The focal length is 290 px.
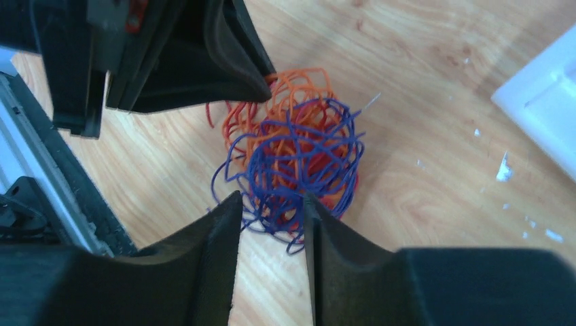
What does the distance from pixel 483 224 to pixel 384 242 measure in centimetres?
5.9

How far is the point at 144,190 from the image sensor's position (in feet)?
0.84

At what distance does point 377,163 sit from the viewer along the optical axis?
0.659ft

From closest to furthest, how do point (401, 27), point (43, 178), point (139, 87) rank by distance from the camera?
point (139, 87)
point (401, 27)
point (43, 178)

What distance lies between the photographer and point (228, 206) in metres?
0.12

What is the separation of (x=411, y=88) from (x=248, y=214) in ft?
0.47

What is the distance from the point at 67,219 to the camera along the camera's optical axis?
28.3 cm

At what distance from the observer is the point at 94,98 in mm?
115

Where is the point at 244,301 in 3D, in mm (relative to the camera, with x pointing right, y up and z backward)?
(-30, -101, -209)

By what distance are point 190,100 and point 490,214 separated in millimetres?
186

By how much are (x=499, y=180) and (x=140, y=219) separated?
0.27 m

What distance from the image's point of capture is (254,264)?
21.3cm

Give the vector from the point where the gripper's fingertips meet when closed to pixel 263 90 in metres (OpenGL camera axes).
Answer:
(-0.006, 0.058, -0.011)

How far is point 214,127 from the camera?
248 mm

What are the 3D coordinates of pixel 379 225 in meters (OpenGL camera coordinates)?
(0.062, -0.042, -0.192)

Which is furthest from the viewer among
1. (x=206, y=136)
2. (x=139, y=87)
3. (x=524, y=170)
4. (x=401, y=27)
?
(x=206, y=136)

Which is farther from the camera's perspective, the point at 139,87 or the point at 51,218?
the point at 51,218

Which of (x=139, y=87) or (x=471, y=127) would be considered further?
(x=471, y=127)

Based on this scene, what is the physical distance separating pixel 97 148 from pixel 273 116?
0.673ft

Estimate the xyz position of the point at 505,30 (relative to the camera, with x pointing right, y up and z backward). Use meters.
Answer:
(0.147, 0.087, -0.193)

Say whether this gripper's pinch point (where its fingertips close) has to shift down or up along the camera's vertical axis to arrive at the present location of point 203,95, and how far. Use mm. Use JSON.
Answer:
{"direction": "up", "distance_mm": 55}

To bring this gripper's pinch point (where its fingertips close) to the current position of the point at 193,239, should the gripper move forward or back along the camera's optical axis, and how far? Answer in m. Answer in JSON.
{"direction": "back", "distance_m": 0.064}

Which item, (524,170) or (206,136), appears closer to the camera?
(524,170)

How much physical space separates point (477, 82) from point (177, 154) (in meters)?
0.23

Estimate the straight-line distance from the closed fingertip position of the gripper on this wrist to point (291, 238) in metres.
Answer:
0.07

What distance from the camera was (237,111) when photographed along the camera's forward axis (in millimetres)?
228

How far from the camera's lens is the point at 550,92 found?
0.461 ft
